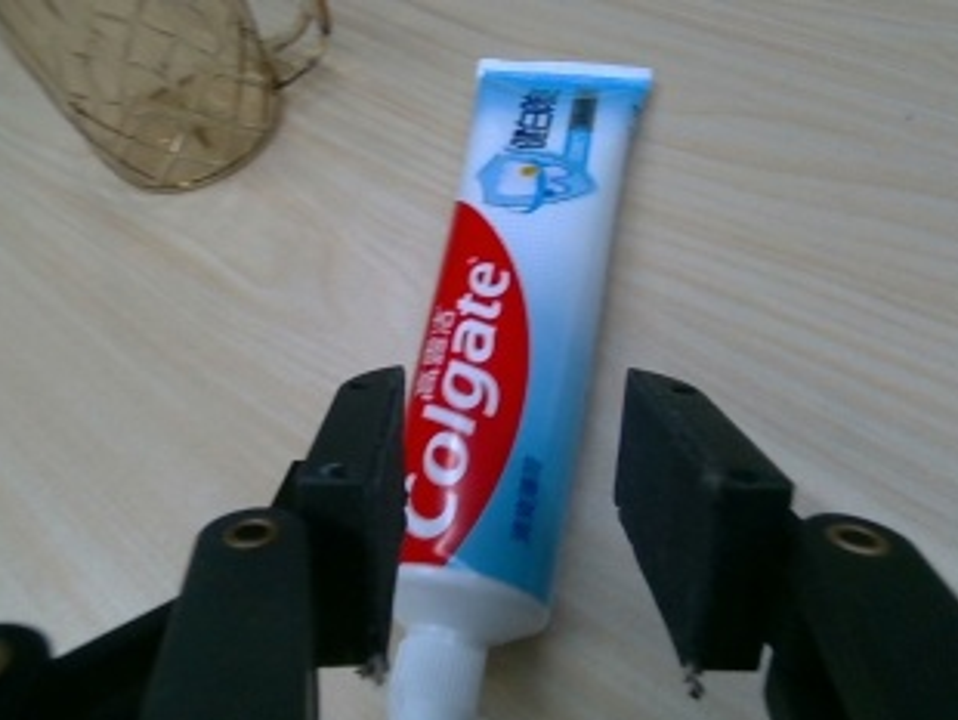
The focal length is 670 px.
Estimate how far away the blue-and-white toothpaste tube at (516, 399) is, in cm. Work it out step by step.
Real size: about 4.0 cm
Edges: (416, 380), (583, 413)
Apparent size = sqrt((583 - 416)^2 + (413 - 380)^2) = 170 px
Depth = focal length * real size / apparent size = 670 * 4.0 / 170 = 15.8 cm
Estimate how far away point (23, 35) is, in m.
0.189
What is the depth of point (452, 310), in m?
0.164
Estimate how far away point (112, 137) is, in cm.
22.3
